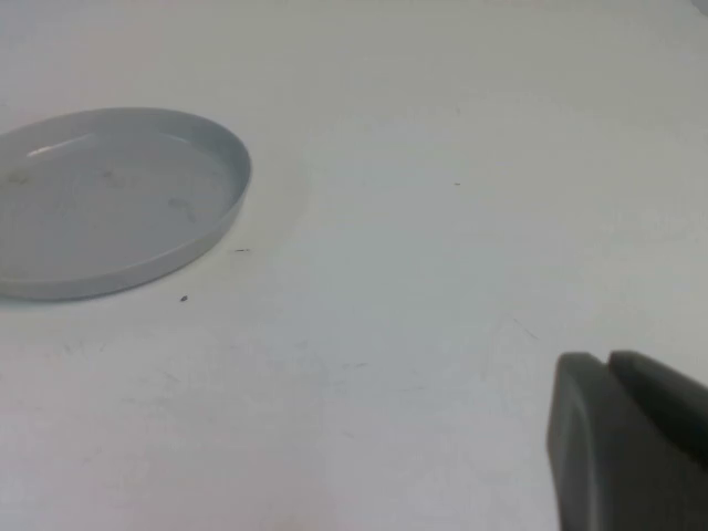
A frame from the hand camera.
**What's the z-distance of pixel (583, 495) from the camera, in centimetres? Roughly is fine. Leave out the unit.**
7

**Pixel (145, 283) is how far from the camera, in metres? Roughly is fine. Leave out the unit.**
0.36

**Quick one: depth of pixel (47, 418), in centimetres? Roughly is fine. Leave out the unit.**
29

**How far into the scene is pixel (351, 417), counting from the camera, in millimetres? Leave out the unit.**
288

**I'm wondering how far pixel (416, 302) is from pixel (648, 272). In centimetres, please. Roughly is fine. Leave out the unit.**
13

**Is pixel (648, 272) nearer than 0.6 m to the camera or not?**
Yes.

